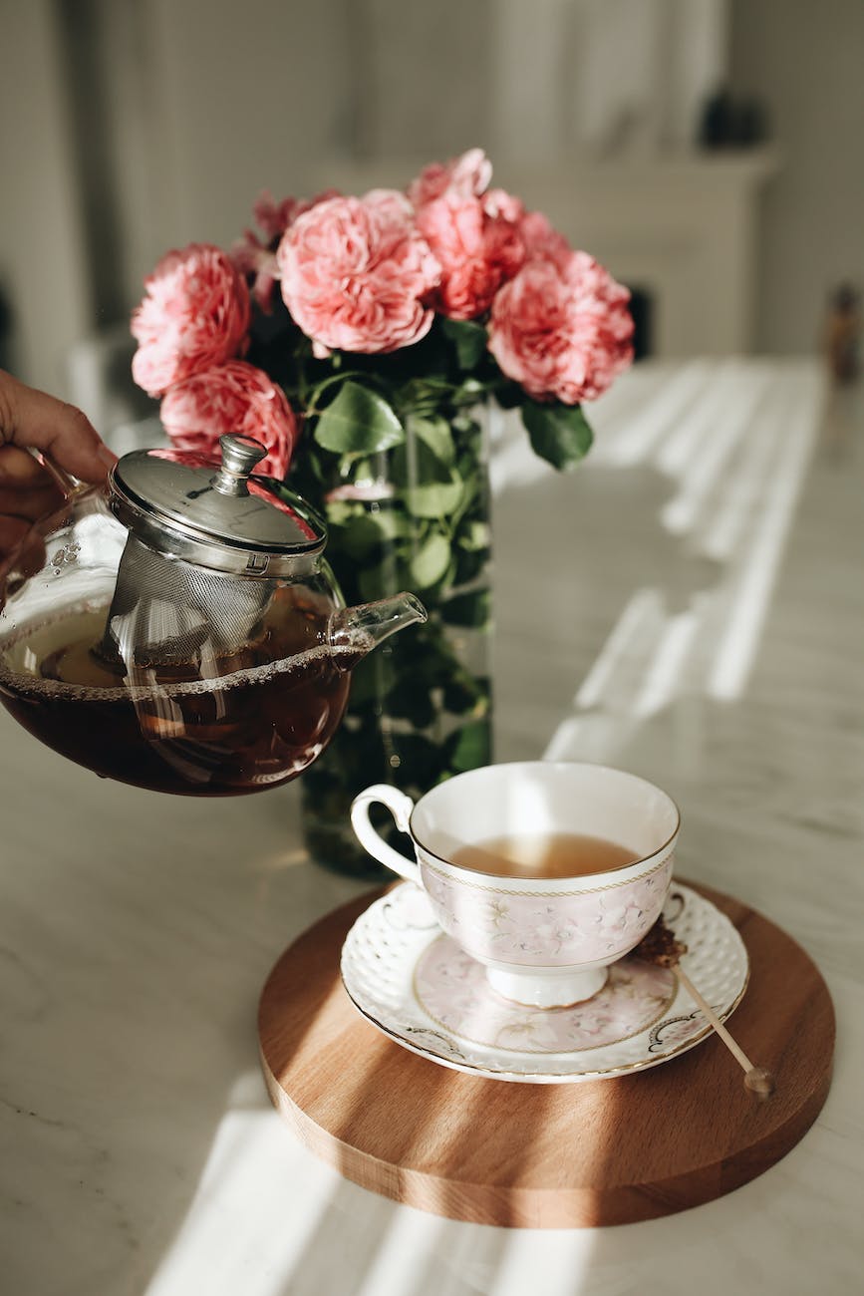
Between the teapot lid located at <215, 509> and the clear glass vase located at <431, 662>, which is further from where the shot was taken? the clear glass vase
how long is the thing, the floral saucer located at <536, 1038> 14.8 cm
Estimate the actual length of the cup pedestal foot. 4.3 cm
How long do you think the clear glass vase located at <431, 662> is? 20.7 cm
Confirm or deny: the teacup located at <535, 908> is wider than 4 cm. yes
